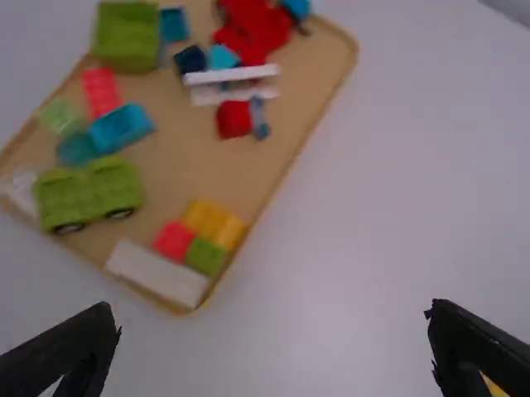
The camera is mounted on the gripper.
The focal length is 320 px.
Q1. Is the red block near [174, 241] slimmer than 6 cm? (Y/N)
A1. Y

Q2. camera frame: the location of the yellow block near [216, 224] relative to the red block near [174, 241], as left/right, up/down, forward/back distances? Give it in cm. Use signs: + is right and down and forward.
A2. [3.9, -1.6, 1.2]

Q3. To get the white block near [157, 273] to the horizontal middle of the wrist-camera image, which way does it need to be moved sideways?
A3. right

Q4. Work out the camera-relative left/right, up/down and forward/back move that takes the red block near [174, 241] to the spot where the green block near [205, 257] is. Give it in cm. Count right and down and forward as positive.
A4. [3.1, 1.5, 0.0]

